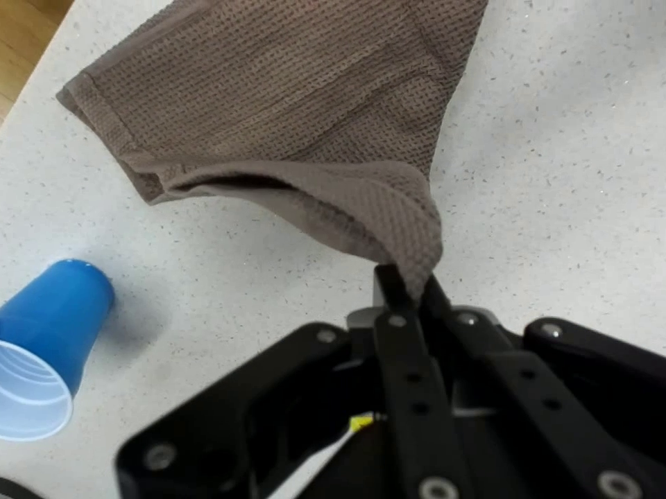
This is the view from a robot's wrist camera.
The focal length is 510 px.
The distance separating the cloth located at [279, 91] and pixel [587, 84] is roughly 7.8 inches.
The additional distance from the camera to pixel [587, 84], beyond pixel [617, 473], is 10.2 inches.
From the look of it, the cloth located at [279, 91] is 12.4 inches from the camera.
Of pixel [266, 387] and pixel [368, 82], the one nearer the lens is pixel [266, 387].
From the camera's viewpoint, the closer of pixel [594, 62] and pixel [275, 218] is pixel [594, 62].
A string stretched from pixel [266, 387] to pixel [368, 82] would measure 10.1 inches.
The actual distance between pixel [522, 220] and pixel [275, 218] is close to 7.3 inches.
